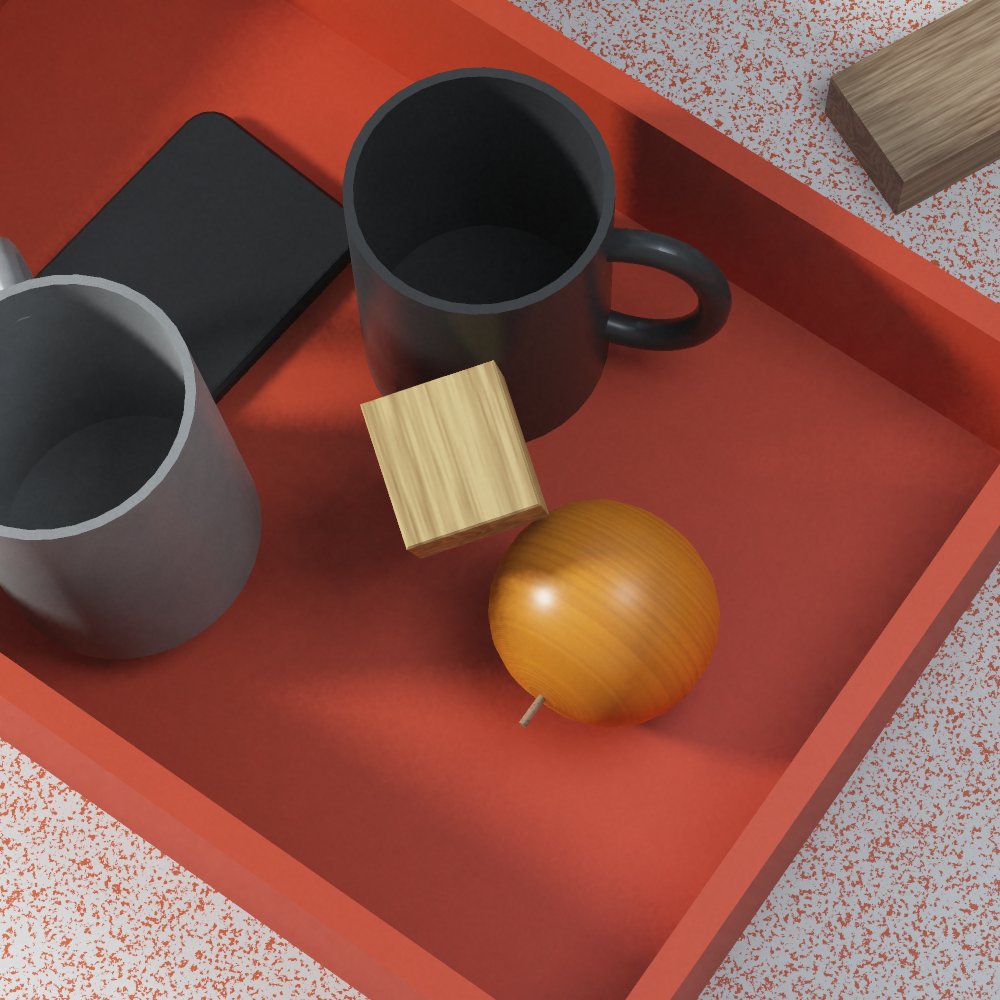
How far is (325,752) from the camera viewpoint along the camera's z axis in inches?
37.64

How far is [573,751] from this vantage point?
3.133 feet

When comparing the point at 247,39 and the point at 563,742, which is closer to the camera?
the point at 563,742

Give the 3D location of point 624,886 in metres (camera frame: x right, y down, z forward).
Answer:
(0.037, 0.114, 0.941)

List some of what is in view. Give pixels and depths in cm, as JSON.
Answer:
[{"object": "mug", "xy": [98, 451], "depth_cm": 97.5}]

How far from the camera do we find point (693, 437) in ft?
3.25

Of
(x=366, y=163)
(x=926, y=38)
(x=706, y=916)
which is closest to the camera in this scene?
(x=706, y=916)

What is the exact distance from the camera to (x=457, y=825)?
3.109ft

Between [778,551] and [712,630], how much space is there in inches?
2.50

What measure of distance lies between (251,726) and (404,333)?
0.13 m

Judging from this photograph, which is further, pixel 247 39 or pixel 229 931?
pixel 247 39

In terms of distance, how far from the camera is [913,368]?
0.97 m

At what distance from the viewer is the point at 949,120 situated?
100.1cm

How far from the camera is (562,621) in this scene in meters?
0.90

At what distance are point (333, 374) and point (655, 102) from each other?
0.14 meters

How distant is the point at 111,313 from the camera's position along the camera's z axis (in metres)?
0.91

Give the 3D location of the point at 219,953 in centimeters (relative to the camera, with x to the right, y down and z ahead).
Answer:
(-8.3, 13.4, 93.9)

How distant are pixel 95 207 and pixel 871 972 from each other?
34.4cm
